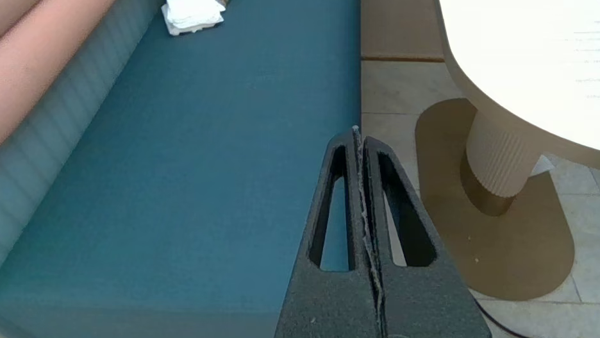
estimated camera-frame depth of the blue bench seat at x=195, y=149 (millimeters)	782
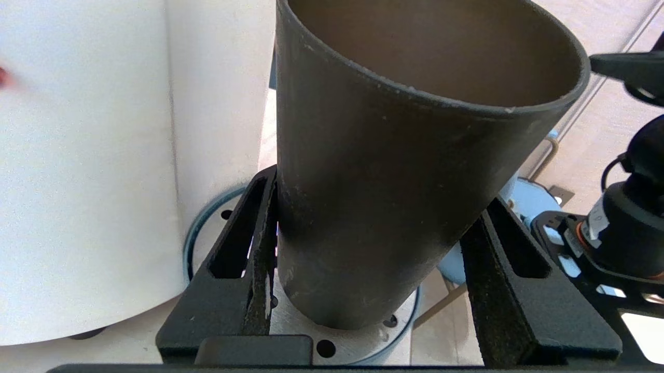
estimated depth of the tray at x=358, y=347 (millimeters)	151
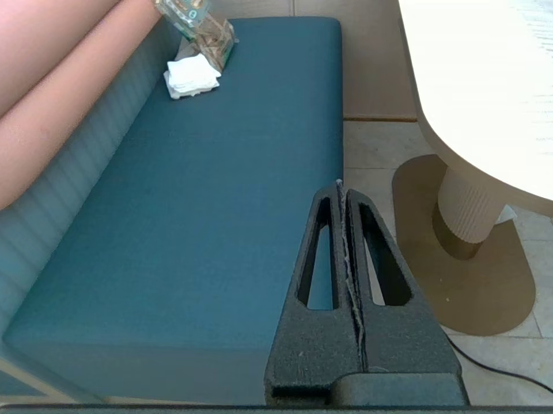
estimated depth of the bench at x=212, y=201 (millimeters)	781
